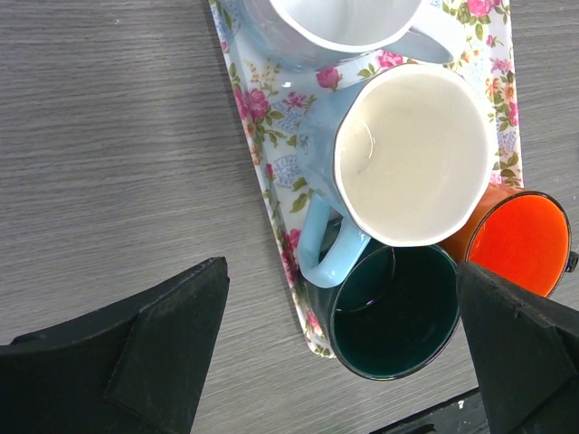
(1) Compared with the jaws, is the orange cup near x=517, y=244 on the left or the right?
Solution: Right
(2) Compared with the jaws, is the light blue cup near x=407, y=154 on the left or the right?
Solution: Right
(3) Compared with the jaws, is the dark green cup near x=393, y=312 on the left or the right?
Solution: Right
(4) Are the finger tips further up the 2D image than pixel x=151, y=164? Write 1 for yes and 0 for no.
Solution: 0
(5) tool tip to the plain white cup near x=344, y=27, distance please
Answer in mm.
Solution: Roughly 186mm
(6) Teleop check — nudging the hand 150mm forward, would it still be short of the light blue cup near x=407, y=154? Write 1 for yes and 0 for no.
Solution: 0
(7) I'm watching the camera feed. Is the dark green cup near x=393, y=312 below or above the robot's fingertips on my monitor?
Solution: Below
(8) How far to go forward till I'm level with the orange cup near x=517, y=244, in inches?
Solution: Roughly 3.5in
